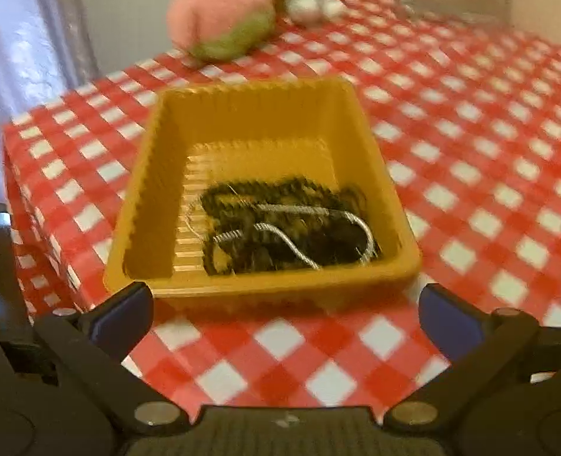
1. Of the spot at pixel (455,230) and the spot at pixel (90,126), which one is farther from the camera?
spot at pixel (90,126)
2. How far into the scene is the spot at pixel (308,66), counting from the camera, in inches? No need to be exact.
24
3. Quick check: how far is the spot at pixel (455,230) from the spot at pixel (382,169), in inches? No need to be exact.
4
4. Quick one: the spot at pixel (4,169) or the spot at pixel (423,12), which is farther out from the camera?
spot at pixel (423,12)
5. Could you estimate how far the spot at pixel (232,354) is from the camera, in inches? No need to be exact.
12
6. Work out how far the spot at pixel (308,66) is from the spot at pixel (4,169). (in inches) No need to be exact.
19
7. Distance of the spot at pixel (382,169) from camera < 21 inches? Reply YES or NO.
YES
8. Please estimate how far the spot at pixel (90,126) lies from the spot at pixel (423,12). (in inches) No need to be exact.
24
